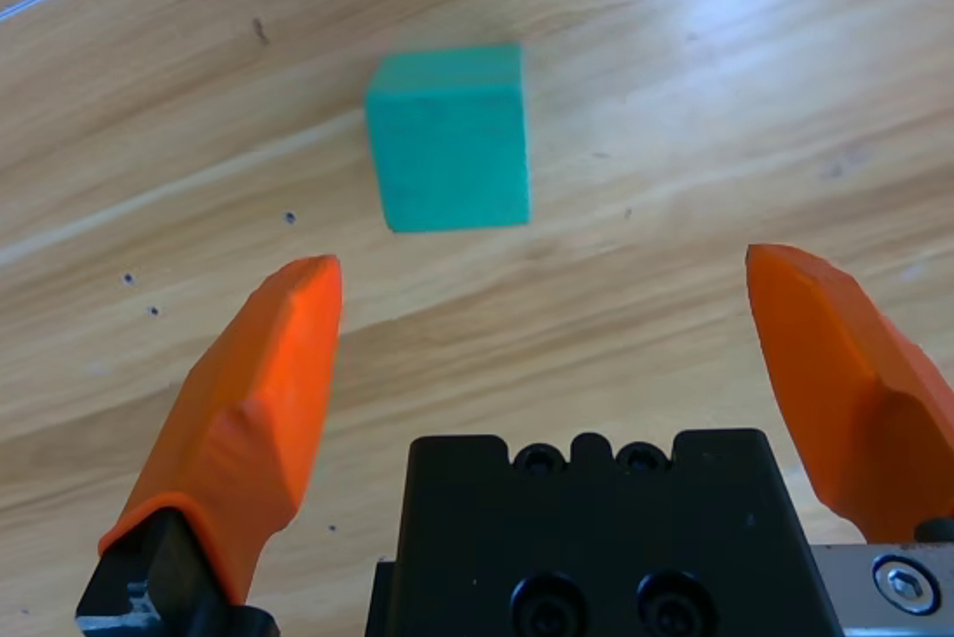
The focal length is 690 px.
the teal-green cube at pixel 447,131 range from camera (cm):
17.5
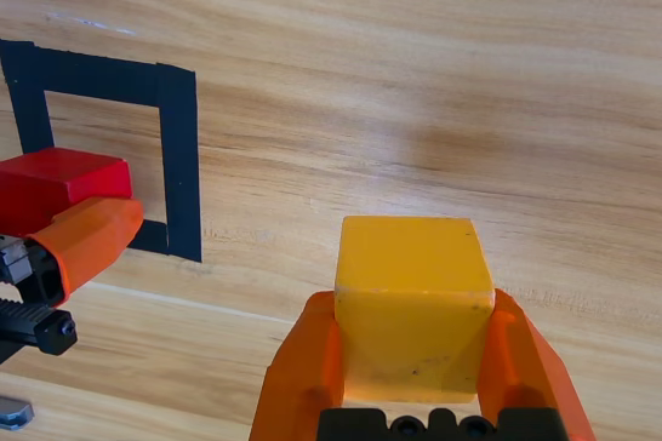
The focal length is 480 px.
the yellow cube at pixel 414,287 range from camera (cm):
12.4
